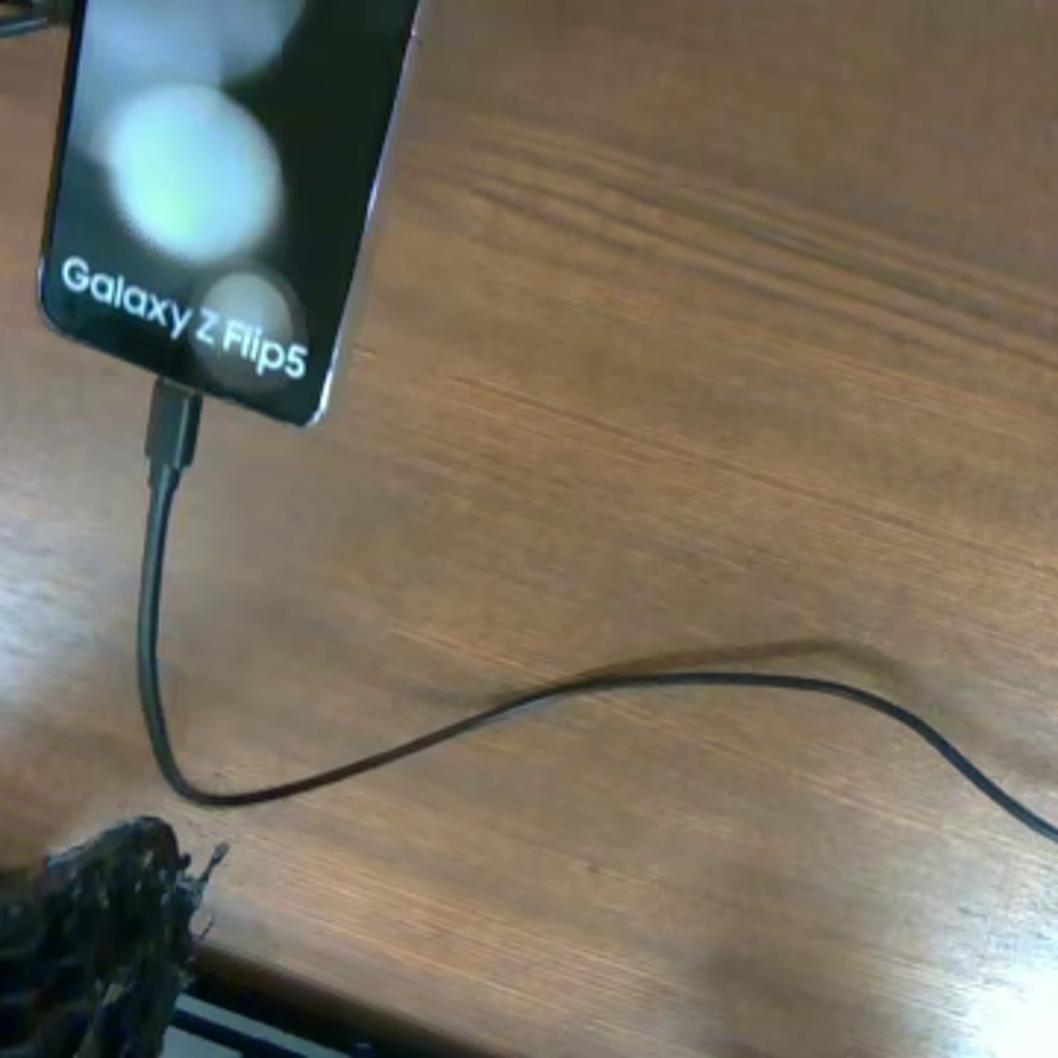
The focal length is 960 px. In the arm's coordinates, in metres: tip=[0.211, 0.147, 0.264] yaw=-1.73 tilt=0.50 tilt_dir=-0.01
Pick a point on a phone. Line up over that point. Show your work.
Phone: at (230, 92)
Where the gripper would land: (709, 666)
Gap right in the picture: about -0.090 m
Gap up in the picture: about 0.125 m
Picture right, in the arm's axes = (cos(yaw), sin(yaw)) = (cos(-1.73), sin(-1.73)) = (-0.159, -0.987)
Picture up, in the arm's axes = (-sin(yaw), cos(yaw)) = (0.987, -0.159)
Move = gap right * picture right + gap up * picture up = -0.090 * (-0.159, -0.987) + 0.125 * (0.987, -0.159) = (0.138, 0.069) m
Target = tip + move = (0.211, 0.147) + (0.138, 0.069) = (0.349, 0.216) m
Distance to move = sqrt(0.138^2 + 0.069^2) = 0.154 m
Lined up already (within 0.02 m)? 0.154 >= 0.02, so no
